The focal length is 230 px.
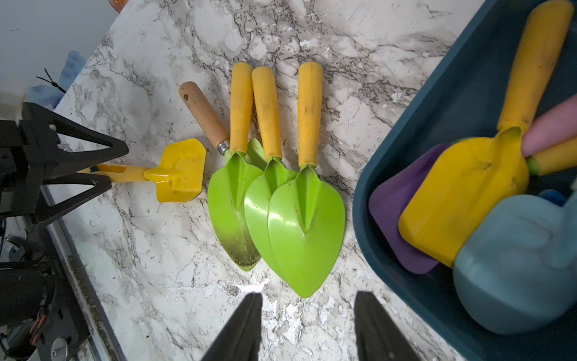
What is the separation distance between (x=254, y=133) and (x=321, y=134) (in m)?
0.075

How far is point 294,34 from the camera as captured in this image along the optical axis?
26.7cm

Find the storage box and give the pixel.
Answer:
(435, 107)

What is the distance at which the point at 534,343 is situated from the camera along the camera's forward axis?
0.468ft

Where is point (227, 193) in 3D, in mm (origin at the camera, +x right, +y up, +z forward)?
(-59, -12, 232)

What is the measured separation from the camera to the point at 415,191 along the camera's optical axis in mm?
168

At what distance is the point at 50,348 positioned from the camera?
1.012 feet

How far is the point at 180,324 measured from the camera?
0.862 feet

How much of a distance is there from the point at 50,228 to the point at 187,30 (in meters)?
0.342

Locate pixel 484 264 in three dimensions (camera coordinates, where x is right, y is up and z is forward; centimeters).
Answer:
(12.8, -5.1, 14.4)

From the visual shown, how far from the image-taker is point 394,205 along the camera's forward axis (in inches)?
6.64

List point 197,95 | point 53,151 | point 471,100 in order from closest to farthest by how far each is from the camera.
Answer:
point 471,100 < point 53,151 < point 197,95

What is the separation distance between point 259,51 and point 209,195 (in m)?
0.172

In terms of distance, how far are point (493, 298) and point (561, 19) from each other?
18.8cm

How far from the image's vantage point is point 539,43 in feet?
0.495

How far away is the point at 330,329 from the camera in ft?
0.669

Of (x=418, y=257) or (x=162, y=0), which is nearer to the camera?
(x=418, y=257)

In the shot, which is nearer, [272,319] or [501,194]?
[501,194]
